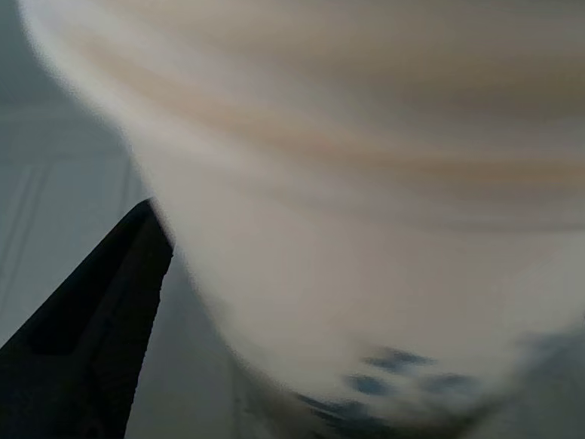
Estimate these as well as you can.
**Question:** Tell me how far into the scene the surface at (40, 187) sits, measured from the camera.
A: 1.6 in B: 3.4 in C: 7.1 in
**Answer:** C

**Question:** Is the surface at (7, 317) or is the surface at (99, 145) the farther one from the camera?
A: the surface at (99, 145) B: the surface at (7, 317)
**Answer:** A

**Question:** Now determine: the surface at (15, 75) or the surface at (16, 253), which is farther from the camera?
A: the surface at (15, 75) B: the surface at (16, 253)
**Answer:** A

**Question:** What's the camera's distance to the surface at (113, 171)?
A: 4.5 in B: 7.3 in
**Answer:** B

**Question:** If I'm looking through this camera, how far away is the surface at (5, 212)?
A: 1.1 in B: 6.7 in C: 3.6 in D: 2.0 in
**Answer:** B

